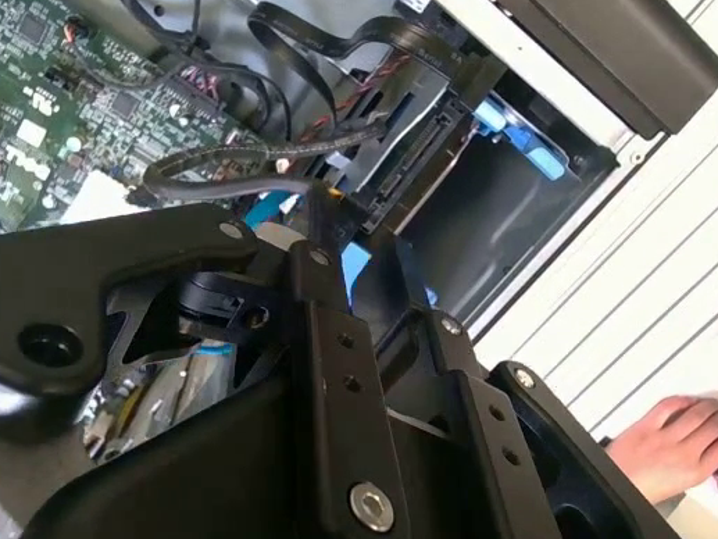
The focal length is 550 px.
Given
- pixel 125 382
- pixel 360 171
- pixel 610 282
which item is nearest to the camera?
pixel 360 171

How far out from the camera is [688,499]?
2.795 feet

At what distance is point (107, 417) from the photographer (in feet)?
1.30

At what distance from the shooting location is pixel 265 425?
0.08m

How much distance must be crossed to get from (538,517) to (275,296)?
60 mm

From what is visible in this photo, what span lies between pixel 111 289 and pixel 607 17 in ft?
0.58

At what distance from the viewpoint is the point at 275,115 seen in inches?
12.98

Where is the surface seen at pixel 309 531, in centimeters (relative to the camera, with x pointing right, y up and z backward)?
(-0.6, -3.0, -6.4)

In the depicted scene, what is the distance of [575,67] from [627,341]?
0.32m

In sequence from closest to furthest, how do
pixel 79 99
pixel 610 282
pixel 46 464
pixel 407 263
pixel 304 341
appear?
pixel 46 464 → pixel 304 341 → pixel 407 263 → pixel 79 99 → pixel 610 282

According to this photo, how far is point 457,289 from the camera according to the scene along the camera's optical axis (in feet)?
0.83

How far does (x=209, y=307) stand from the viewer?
0.10 m

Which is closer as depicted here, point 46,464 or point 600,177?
point 46,464

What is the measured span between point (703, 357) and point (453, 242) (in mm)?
456

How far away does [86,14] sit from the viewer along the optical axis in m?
0.30

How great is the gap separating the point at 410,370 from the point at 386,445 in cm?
4.4

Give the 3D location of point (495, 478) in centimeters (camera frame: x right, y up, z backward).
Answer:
(2.0, -3.1, -8.1)

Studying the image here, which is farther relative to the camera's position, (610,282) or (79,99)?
(610,282)

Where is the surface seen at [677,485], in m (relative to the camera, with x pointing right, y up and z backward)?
(0.356, -0.242, -0.631)

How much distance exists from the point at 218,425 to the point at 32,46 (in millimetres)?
310

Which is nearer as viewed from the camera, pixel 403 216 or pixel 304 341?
pixel 304 341

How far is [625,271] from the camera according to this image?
1.362 ft

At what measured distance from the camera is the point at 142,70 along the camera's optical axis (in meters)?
0.31
